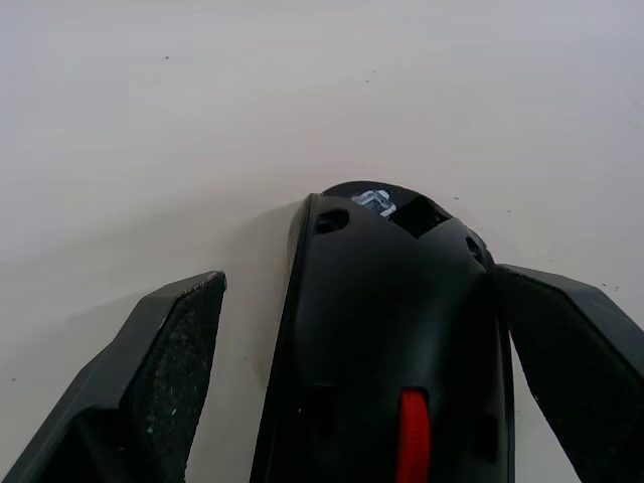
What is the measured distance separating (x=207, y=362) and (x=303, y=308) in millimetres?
25

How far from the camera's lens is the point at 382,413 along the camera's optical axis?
0.08 m

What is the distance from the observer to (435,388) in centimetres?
8.0

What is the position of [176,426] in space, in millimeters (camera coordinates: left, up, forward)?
(26, -33, 69)

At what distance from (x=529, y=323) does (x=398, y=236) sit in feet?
0.12

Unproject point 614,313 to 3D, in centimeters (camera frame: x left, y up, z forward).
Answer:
(-5.1, -1.2, 6.8)

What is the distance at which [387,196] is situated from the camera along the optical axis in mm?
130

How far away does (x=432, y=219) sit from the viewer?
0.12 m

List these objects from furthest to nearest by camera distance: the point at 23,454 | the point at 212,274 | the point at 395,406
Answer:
the point at 212,274, the point at 395,406, the point at 23,454

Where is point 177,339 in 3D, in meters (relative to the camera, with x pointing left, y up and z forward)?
(0.026, -0.018, 0.072)

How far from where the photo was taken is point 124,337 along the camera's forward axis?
0.07 meters

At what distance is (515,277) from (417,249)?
0.078ft

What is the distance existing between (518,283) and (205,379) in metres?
0.07

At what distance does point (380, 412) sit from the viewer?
7.6 cm

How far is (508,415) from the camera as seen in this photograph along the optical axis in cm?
9.7

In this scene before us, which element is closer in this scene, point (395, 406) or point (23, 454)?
point (23, 454)

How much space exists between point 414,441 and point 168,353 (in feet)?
0.15

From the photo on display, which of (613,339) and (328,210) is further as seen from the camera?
(328,210)

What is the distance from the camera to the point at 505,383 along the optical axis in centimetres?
9.4

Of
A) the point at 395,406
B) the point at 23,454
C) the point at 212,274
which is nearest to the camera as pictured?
the point at 23,454

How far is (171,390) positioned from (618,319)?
0.08 metres

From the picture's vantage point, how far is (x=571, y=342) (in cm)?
7.0

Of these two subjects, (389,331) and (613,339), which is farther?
(389,331)
